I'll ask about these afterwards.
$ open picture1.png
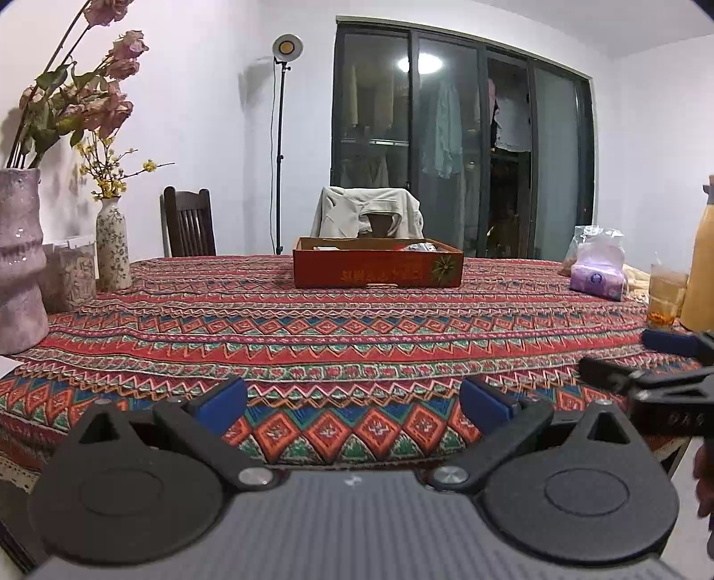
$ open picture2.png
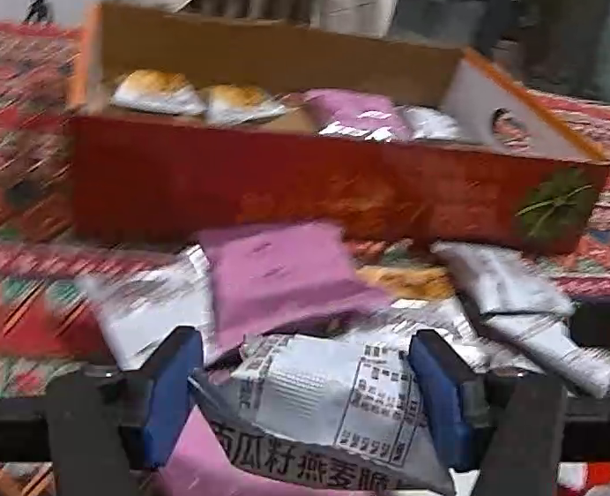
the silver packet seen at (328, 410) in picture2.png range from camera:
13.2 cm.
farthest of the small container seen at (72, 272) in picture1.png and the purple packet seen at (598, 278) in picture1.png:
The purple packet.
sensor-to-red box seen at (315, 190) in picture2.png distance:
33.7 cm.
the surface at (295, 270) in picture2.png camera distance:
29.7 cm.
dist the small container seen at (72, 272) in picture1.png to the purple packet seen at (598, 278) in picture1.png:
102.8 cm.
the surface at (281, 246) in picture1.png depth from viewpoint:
210.4 cm.
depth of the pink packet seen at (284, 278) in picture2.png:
29.2 cm.
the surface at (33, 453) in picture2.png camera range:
9.4 cm.
